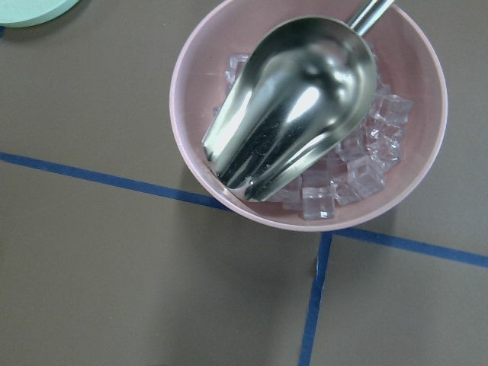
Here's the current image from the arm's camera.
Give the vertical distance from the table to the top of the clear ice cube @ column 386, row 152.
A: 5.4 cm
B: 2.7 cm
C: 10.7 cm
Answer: A
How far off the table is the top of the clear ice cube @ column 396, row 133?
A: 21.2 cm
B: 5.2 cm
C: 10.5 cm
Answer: B
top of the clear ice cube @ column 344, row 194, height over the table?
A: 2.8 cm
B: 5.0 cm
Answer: B
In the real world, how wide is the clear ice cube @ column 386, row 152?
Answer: 2.5 cm
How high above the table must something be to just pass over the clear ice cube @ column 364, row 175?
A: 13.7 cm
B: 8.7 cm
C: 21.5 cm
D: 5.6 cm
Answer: D
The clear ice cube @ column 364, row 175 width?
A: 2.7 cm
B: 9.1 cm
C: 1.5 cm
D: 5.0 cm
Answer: A
